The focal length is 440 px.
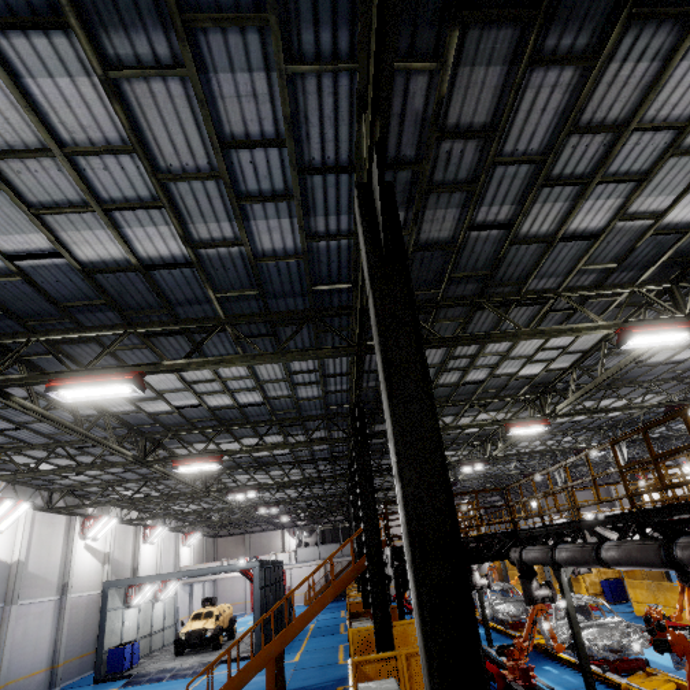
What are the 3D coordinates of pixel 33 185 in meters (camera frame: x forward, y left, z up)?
(6.32, 4.16, 2.11)

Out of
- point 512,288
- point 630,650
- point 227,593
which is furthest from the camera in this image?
point 227,593

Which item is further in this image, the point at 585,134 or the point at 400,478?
the point at 585,134

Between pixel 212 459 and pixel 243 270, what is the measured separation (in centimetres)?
948

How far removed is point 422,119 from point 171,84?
3.02 metres

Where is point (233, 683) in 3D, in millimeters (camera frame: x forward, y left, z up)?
(12581, 3292, -10093)

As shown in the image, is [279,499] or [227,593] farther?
[227,593]

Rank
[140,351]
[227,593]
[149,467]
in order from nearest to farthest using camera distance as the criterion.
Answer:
[140,351], [149,467], [227,593]

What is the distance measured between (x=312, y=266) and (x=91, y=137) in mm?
3818

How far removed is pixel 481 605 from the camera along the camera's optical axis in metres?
17.1

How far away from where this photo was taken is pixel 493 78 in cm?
547

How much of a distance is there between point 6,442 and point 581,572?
22047 millimetres

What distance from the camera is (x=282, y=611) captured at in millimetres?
28432

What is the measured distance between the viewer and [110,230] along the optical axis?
7.08m

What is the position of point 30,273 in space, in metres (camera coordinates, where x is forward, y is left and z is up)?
(7.91, 5.32, 1.19)

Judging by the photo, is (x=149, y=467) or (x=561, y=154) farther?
(x=149, y=467)

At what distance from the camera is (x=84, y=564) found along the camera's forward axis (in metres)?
24.6

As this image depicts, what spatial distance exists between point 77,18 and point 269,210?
119 inches

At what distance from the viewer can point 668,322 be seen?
9.63m

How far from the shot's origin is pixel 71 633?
893 inches

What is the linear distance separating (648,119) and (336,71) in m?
4.47

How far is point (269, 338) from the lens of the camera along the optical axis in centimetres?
1082

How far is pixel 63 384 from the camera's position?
342 inches
